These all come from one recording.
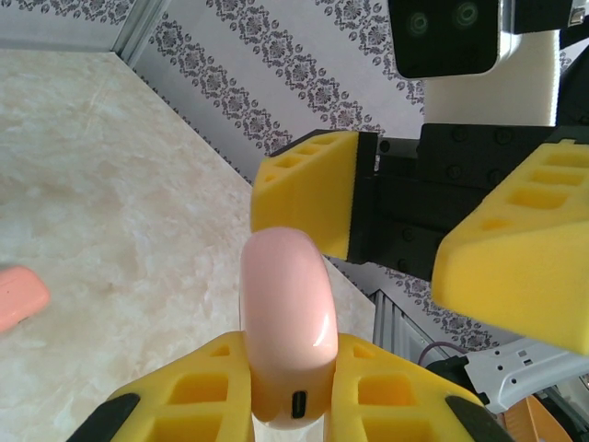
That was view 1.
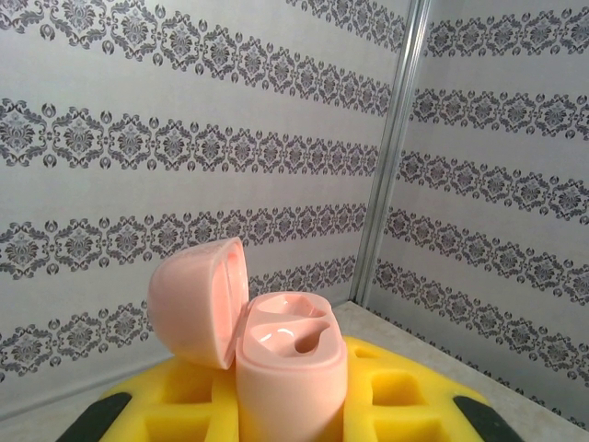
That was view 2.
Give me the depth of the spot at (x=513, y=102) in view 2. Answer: The spot at (x=513, y=102) in view 2 sits about 659 mm away.
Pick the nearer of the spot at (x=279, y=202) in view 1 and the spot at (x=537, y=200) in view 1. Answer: Going with the spot at (x=537, y=200) in view 1.
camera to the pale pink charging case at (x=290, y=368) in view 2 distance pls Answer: About 57 mm.
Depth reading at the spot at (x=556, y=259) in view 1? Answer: Estimated at 71 mm.
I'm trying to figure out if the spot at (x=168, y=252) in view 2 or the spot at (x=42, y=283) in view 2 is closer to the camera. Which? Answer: Looks like the spot at (x=42, y=283) in view 2.
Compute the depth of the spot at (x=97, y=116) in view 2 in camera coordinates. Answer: Estimated at 431 mm.
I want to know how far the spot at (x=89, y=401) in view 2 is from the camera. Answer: The camera is 476 mm from the spot at (x=89, y=401) in view 2.
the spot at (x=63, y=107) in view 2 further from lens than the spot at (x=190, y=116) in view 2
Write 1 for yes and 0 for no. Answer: 0
